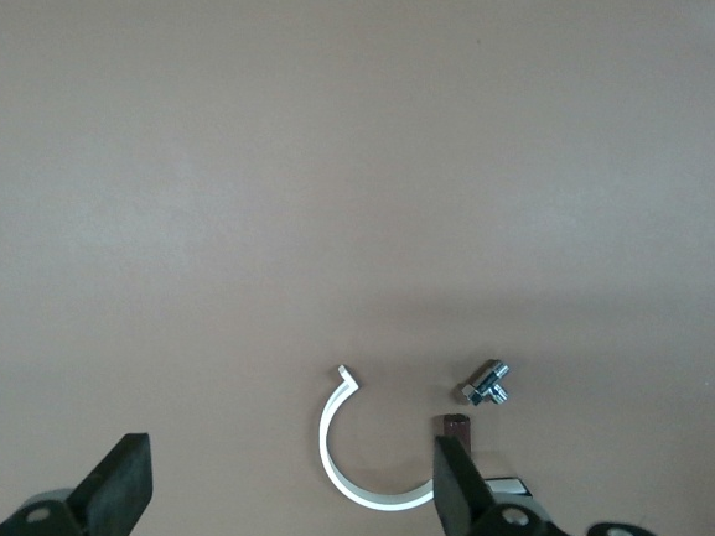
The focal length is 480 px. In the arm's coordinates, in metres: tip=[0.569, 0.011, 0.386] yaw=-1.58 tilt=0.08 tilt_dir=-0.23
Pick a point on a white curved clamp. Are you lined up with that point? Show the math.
White curved clamp: at (410, 499)
Where the gripper would land: (308, 330)
Error right in the image ~ 0.114 m
Error up in the image ~ -0.195 m
Image right, in the arm's axes = (cos(yaw), sin(yaw)) = (cos(-1.58), sin(-1.58)) = (-0.009, -1.000)
Image up, in the arm's axes = (-sin(yaw), cos(yaw)) = (1.000, -0.009)
Move = error right * image right + error up * image up = 0.114 * (-0.009, -1.000) + (-0.195) * (1.000, -0.009) = (-0.196, -0.112) m
Target = tip + move = (0.569, 0.011) + (-0.196, -0.112) = (0.373, -0.101) m
Length of the move = sqrt((-0.196)**2 + (-0.112)**2) = 0.226 m
Lined up (within 0.02 m)? 0.226 >= 0.02, so no
